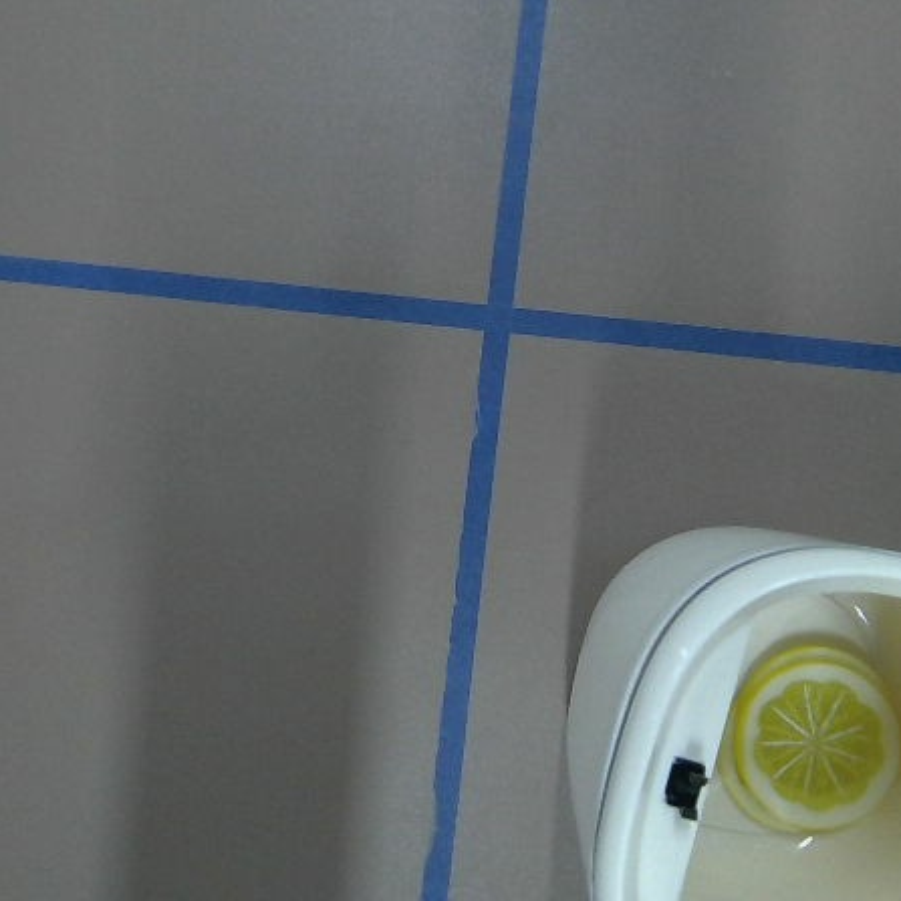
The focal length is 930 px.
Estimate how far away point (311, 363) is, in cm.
36.2
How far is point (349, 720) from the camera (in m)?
0.356
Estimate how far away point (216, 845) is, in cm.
35.6
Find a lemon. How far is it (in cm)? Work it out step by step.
Location: (817, 736)
Edges: (812, 641), (812, 833)
Size in pixels = 833 - 641 = 192 px
Physical size ~ 6.9 cm
Distance = focal length * physical size / size in pixels = 930 * 6.9 / 192 = 33.4 cm
